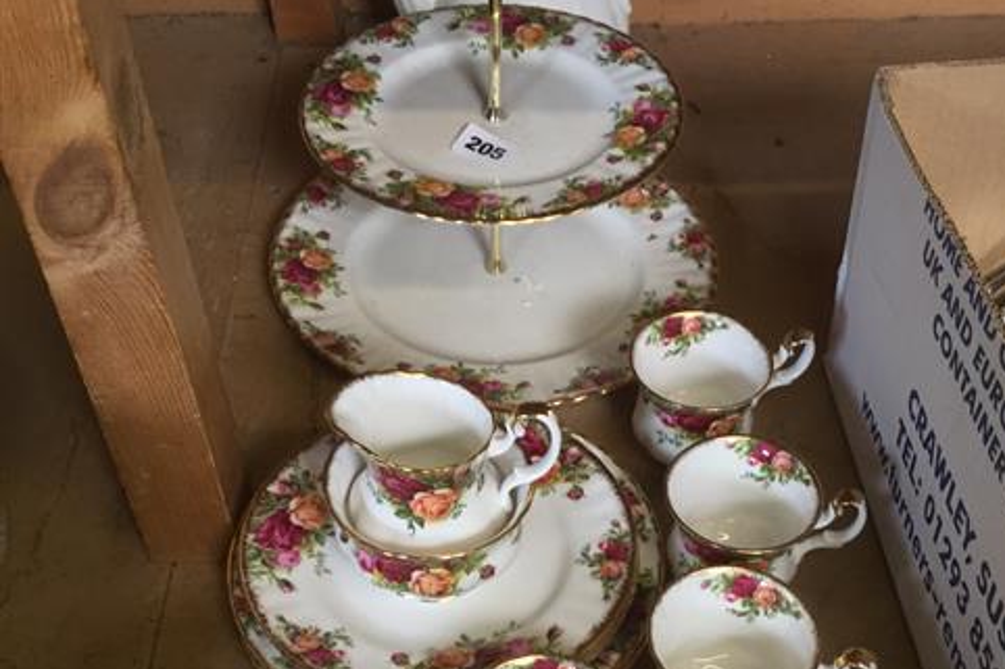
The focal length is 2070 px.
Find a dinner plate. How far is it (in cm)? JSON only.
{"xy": [440, 632], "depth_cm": 103.2}
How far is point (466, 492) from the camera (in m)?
1.03
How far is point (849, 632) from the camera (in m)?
1.07
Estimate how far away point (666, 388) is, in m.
1.14
